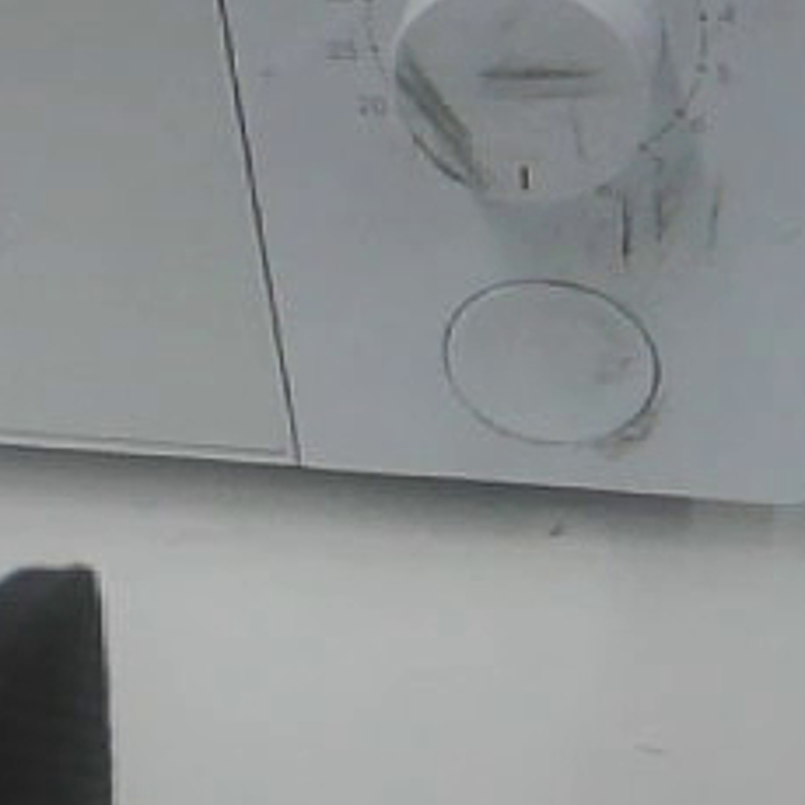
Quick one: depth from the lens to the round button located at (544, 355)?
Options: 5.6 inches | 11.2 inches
11.2 inches
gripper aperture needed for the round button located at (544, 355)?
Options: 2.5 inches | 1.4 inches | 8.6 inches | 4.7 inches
1.4 inches
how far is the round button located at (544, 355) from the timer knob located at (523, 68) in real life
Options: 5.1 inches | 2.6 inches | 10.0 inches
2.6 inches
